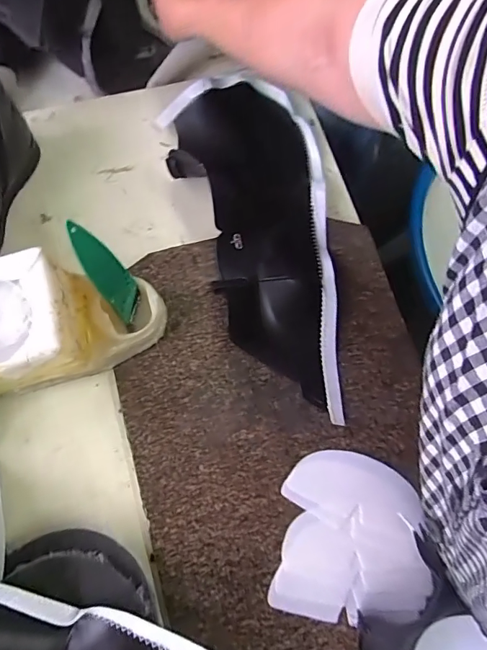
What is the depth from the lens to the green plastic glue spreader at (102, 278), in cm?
41.4
